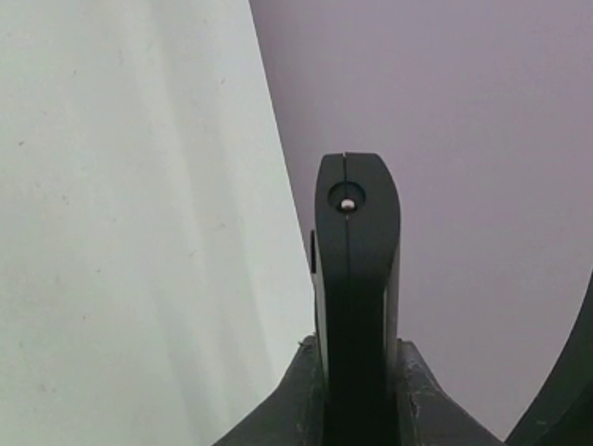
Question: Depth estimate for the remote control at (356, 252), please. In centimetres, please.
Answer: 9.3 centimetres

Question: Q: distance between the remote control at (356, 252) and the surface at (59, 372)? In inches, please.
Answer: 8.6 inches

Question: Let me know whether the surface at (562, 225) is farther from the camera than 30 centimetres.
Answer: Yes

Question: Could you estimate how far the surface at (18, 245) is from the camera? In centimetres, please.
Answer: 26.6 centimetres

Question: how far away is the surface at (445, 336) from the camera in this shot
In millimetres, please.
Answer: 730 millimetres

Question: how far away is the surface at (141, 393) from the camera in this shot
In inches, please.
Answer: 12.9 inches

